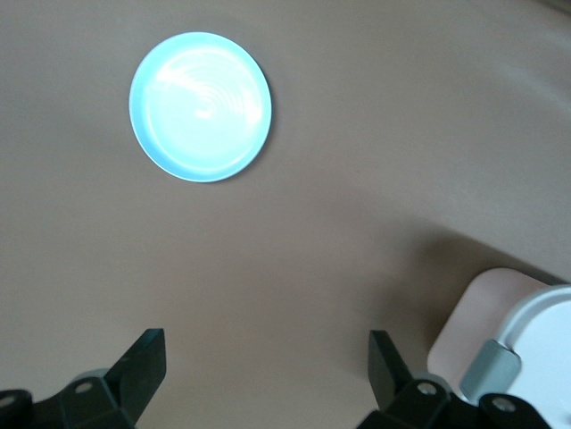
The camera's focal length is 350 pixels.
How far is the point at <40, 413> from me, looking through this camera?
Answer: 10.1 cm
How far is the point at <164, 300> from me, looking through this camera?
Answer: 51.4 cm
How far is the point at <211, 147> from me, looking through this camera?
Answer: 46.2 cm
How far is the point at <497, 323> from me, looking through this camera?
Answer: 35.9 cm
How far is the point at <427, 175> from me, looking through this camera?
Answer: 45.6 cm
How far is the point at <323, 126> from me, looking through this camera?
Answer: 45.3 cm
